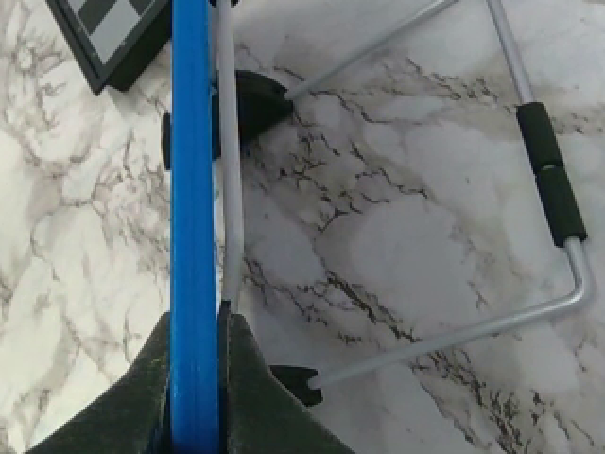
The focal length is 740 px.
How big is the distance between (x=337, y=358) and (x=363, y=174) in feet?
0.258

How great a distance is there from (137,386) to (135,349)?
0.277 meters

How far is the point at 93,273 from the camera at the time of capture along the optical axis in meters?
0.413

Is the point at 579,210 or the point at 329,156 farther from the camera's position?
the point at 329,156

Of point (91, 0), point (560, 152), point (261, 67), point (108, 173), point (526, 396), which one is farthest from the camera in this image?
point (91, 0)

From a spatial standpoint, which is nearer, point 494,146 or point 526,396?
point 526,396

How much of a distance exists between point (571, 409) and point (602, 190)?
0.073 metres

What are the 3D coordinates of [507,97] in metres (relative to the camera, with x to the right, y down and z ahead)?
(0.078, -0.049, 0.290)

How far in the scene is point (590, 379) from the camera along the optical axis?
9.33 inches

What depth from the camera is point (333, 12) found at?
0.366 metres

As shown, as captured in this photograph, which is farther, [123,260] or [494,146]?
[123,260]

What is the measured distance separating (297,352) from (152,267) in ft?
0.367

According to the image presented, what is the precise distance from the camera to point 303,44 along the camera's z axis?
1.218 feet

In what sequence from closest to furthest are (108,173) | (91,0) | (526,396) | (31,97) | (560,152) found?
(526,396), (560,152), (108,173), (91,0), (31,97)

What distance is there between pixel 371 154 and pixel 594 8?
100 mm

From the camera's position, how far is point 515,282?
10.34 inches

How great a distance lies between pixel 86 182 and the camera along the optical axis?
0.448 m

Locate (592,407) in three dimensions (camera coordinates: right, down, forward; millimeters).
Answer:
(88, 55, 234)

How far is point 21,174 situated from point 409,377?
1.113 feet

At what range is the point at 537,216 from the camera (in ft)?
0.874

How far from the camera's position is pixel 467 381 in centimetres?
26.0

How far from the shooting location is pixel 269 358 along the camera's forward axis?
12.40 inches

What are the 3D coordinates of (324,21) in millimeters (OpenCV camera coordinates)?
(10, -100, 367)
